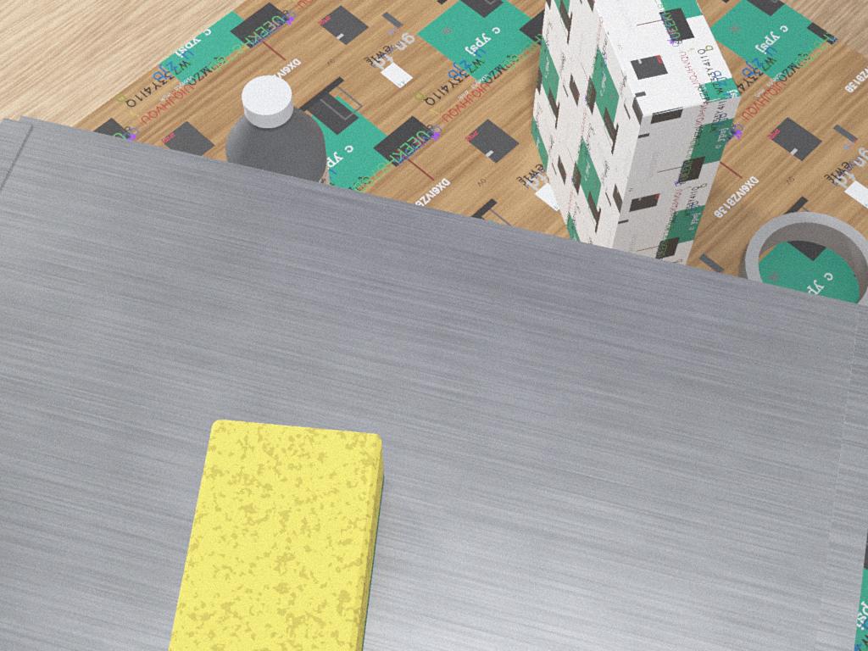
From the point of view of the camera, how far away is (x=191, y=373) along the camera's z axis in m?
0.525

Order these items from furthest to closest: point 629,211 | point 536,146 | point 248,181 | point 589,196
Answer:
point 536,146 → point 589,196 → point 629,211 → point 248,181

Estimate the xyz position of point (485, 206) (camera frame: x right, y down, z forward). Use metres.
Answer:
(0.037, -0.087, 0.962)

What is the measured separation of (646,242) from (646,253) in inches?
0.57

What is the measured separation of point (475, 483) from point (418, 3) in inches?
25.04

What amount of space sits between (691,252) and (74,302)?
1.718 ft

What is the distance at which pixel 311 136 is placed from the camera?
2.729ft

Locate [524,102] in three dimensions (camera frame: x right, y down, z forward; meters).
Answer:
(0.069, -0.170, 1.008)

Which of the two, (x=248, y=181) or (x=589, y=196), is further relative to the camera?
(x=589, y=196)

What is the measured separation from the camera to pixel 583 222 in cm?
90.3

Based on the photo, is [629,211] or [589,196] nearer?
[629,211]

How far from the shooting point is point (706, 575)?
1.597 ft

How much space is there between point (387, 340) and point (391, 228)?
0.175 feet

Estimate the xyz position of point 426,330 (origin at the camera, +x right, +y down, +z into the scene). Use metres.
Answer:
(-0.003, 0.002, 0.535)

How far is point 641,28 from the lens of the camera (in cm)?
75.8

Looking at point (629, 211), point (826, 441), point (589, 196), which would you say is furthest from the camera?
point (589, 196)

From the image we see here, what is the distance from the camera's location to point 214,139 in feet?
3.247

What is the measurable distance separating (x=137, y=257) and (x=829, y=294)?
551 mm

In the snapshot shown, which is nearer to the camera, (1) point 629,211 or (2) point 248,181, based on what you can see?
(2) point 248,181

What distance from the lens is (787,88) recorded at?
1.016 m

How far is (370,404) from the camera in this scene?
0.519m

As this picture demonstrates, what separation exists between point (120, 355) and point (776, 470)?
0.857 feet

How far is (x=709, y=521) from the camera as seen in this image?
19.56 inches
